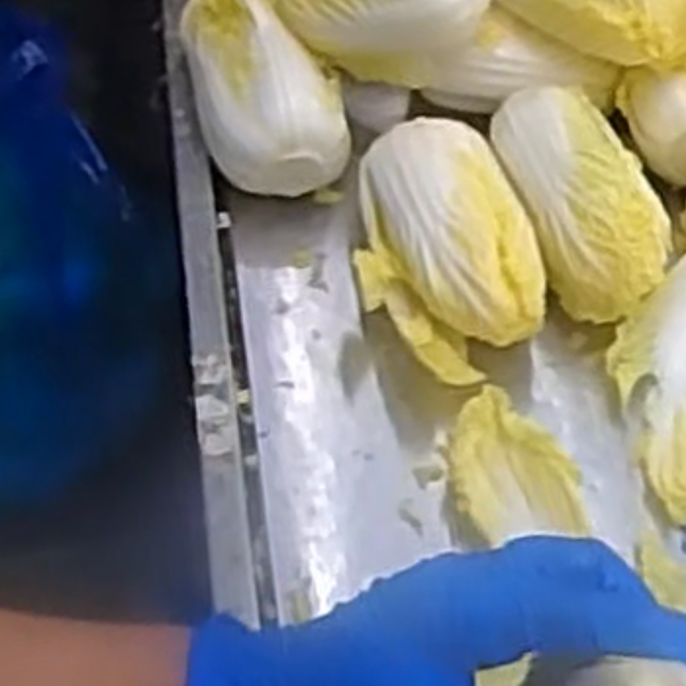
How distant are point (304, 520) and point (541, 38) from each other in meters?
0.32

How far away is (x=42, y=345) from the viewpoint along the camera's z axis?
98.5cm

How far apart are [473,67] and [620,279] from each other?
0.564 ft

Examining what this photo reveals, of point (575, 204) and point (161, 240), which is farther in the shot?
point (161, 240)

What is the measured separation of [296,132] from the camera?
2.383 feet

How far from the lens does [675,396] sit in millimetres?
687

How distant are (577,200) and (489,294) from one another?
0.07 meters

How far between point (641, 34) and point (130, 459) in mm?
516

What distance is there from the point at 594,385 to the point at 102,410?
44.1 cm

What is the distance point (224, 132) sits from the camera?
28.85 inches

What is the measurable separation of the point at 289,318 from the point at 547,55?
0.22 meters

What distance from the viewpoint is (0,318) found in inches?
38.24

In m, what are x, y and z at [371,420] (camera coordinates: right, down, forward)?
(0.015, 0.040, 0.698)

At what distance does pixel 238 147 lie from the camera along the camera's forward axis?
0.73m

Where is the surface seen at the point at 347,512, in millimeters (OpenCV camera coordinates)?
(3, 83, 654)

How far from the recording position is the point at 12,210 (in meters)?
0.95

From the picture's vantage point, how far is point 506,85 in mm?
766

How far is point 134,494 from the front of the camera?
3.329 feet

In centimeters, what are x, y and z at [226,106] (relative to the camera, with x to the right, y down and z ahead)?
(-6.6, -13.4, 73.5)
